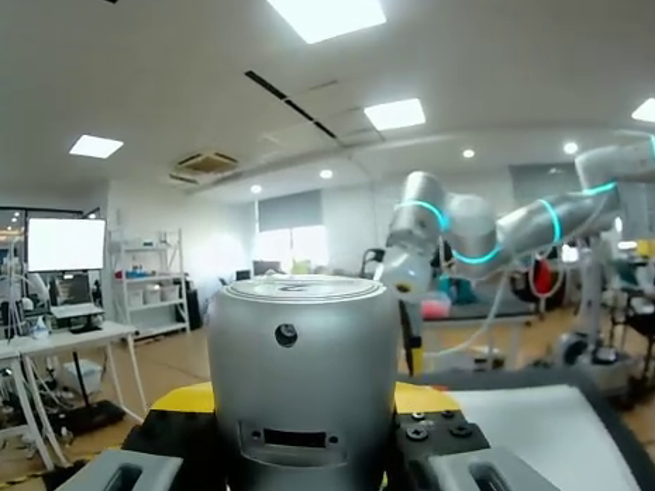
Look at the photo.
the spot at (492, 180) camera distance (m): 4.66
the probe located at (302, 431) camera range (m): 0.06
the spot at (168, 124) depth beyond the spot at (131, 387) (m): 0.57
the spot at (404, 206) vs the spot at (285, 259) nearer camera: spot at (404, 206)
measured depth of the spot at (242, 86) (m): 2.29
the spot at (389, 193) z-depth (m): 5.12
